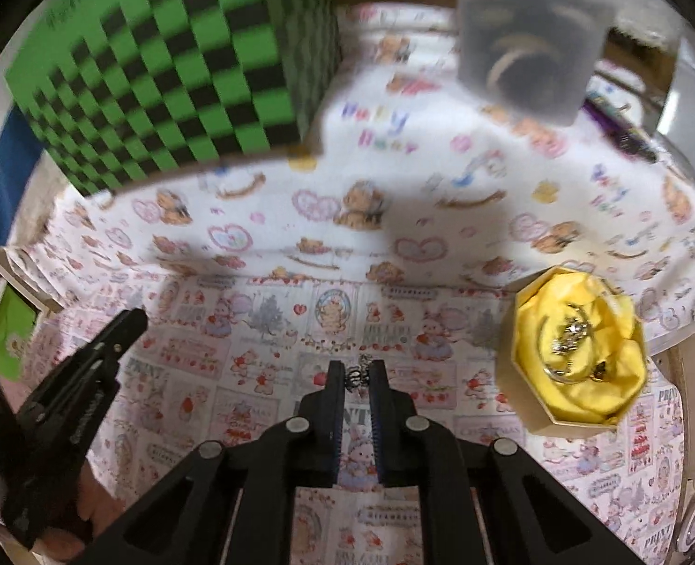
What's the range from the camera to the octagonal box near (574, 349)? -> It's 160mm away.
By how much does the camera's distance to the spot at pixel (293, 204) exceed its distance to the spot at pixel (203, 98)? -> The spot at pixel (293, 204) is 82mm farther back.
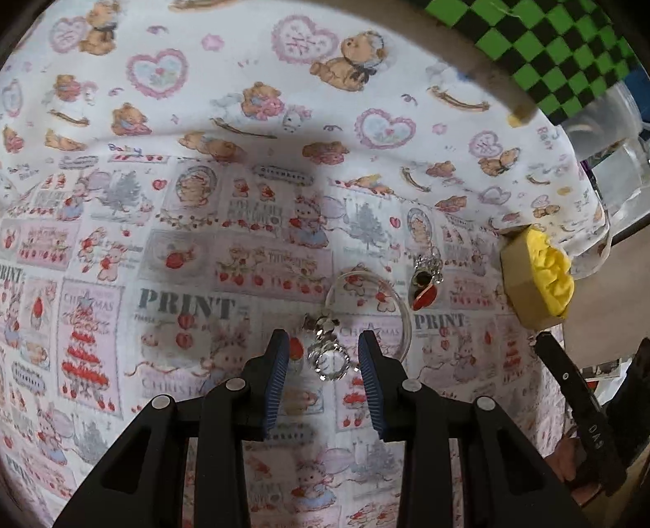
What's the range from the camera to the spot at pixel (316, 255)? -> It's 157mm away.
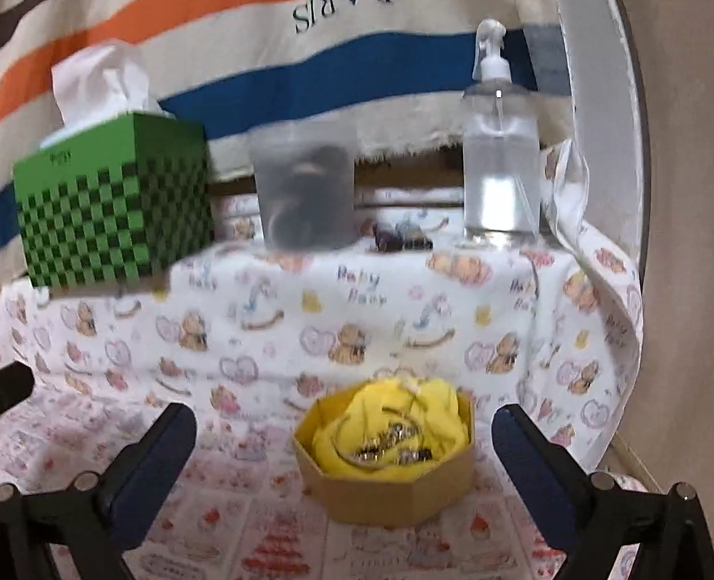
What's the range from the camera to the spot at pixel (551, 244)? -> It's 265mm away.
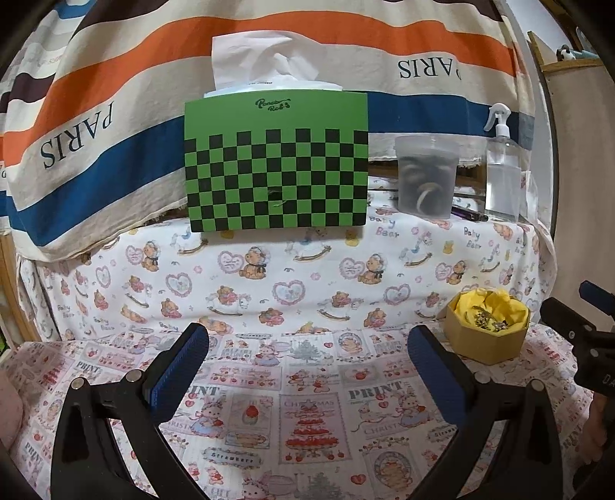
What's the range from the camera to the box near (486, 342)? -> It's 189mm away.
